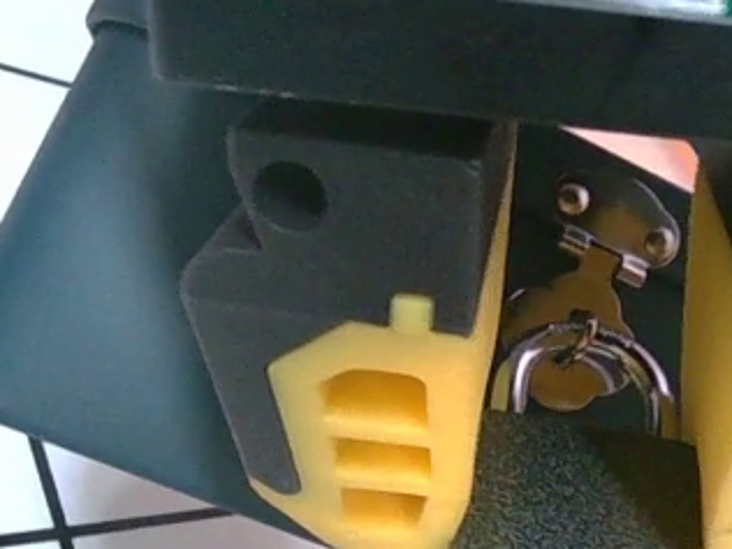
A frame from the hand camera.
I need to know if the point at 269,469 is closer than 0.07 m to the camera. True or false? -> false
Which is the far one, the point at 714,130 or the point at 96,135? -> the point at 96,135
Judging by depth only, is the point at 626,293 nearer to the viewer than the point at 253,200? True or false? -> false
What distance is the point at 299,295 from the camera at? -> approx. 0.079 m
